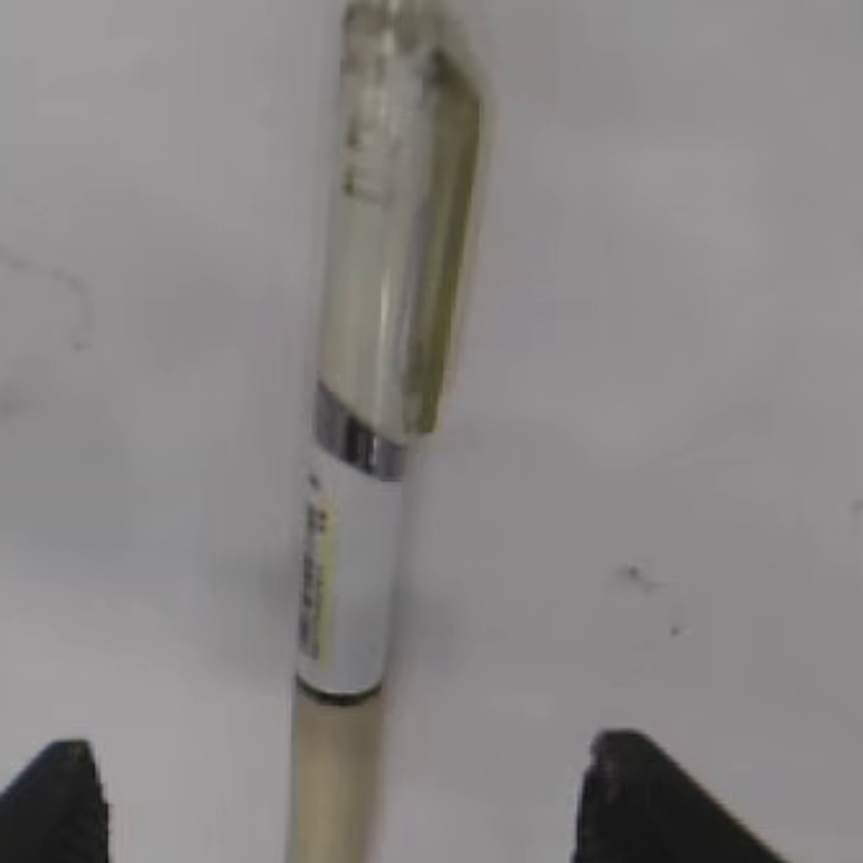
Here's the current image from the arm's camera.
In the left-right direction, how far is the pen near 410,106 from the fingers? Answer: 0.009m to the right
How deep is the pen near 410,106 relative to the fingertips, in the gripper's pointing direction? Answer: 0.042m
How far do you have to raise or lower the gripper, in its own frame, to point straight at the pen near 410,106? Answer: 0.056m up
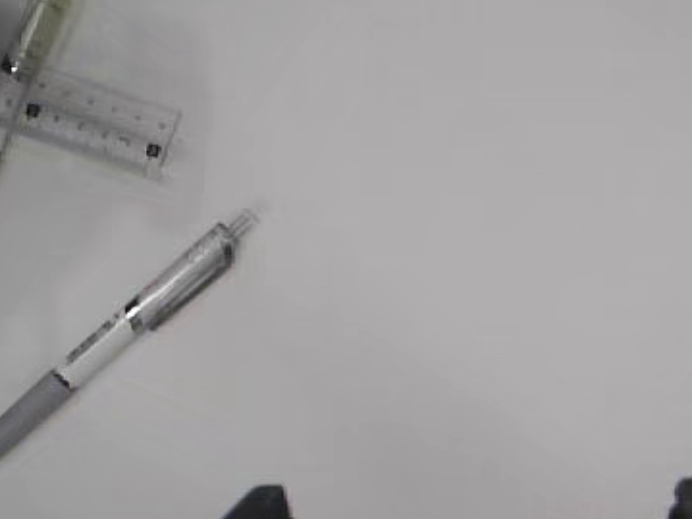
In the left-right direction, how far is the ruler near 64,110 from the fingers? Answer: 0.164m to the left
How deep is the pen near 209,255 relative to the fingertips, in the gripper's pointing direction? Answer: 0.255m
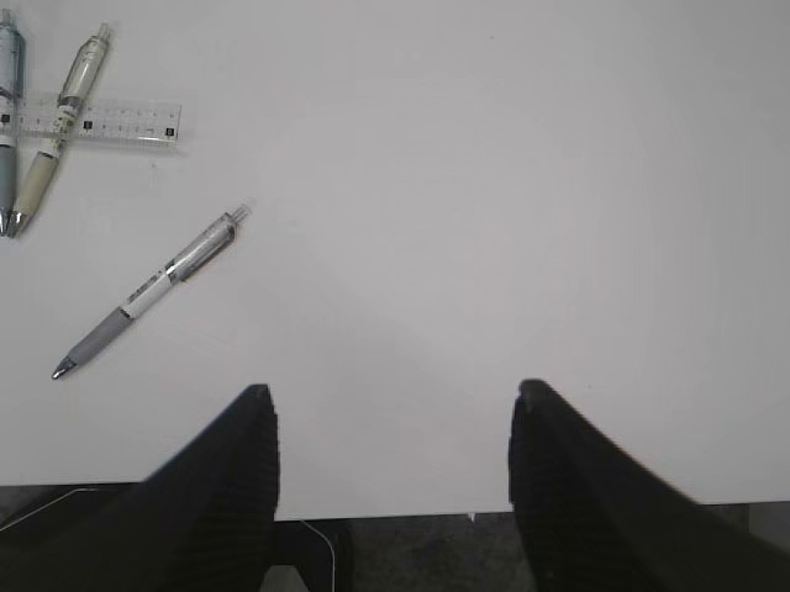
In the left-right direction, how far is the grey pen near 12,43 from the fingers? Answer: 0.234m to the left
How deep is the ruler near 108,122 relative to the fingertips, in the gripper's pointing direction? Answer: 0.293m
